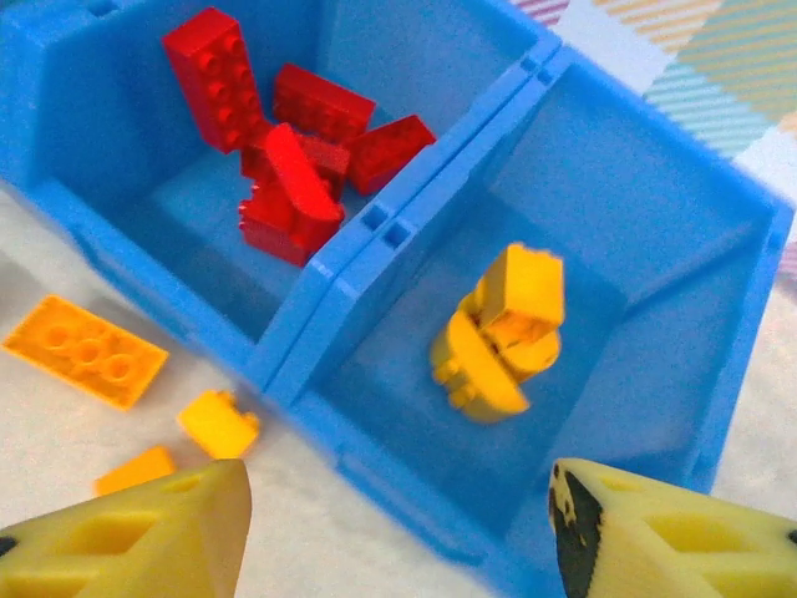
Input: Which way should I slide the picture under the crop box to centre the small red lego at (206, 49), left or right?
Output: right
Input: Should the camera pan right to bring the small red lego at (206, 49) to the centre of the shot?
Output: no
